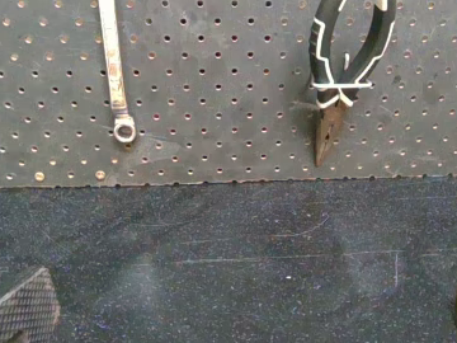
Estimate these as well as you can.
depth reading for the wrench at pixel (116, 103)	334 millimeters.
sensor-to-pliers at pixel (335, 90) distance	311 millimeters.
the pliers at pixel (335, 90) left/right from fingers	Right: 55 millimeters.
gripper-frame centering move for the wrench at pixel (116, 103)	Left: 119 millimeters and down: 50 millimeters.
